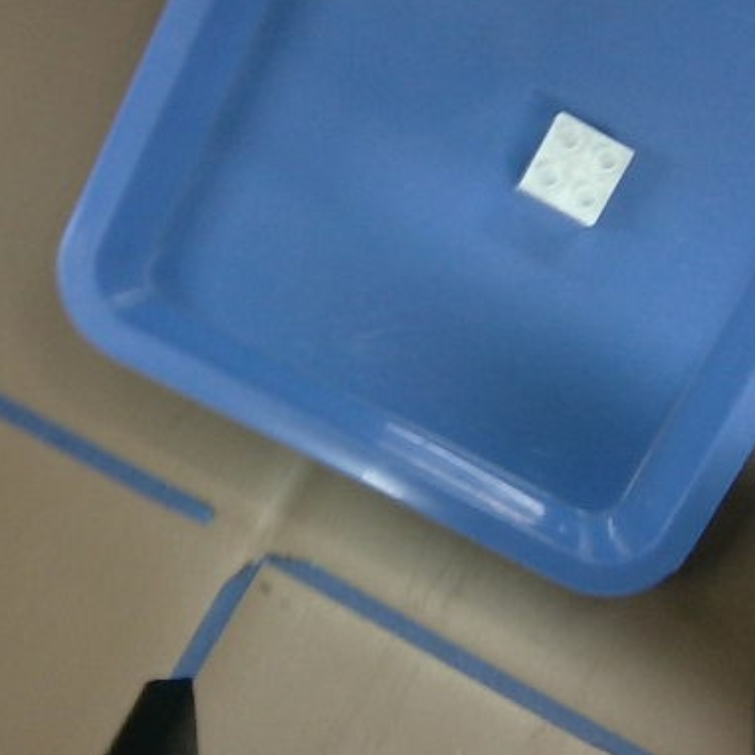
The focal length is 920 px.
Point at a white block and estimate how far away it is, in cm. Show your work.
Pixel: (573, 175)
Opposite edges: (555, 208), (598, 129)
Size in the image = sqrt((598 - 555)^2 + (208 - 129)^2) = 90 px
Actual size: about 3.5 cm
Distance = focal length * actual size / size in the image = 920 * 3.5 / 90 = 35.8 cm
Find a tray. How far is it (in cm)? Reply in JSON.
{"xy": [310, 240], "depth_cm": 38.6}
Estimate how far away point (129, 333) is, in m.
0.346
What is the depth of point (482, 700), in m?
0.414
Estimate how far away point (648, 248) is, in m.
0.381
